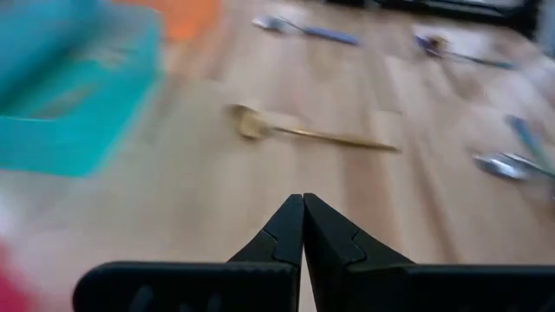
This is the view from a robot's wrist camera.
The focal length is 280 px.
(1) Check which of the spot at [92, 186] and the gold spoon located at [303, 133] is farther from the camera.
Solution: The gold spoon located at [303, 133].
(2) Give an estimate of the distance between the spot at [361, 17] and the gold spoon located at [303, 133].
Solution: 35.6 cm.
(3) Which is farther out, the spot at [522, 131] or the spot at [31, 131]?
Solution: The spot at [522, 131].
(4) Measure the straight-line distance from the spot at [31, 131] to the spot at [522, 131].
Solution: 47.6 cm.
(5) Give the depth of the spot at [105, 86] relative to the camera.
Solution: 21.4 cm.
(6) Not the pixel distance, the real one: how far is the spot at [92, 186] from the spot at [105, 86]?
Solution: 7.9 cm.
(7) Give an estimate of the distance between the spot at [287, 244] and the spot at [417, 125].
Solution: 30.4 cm.
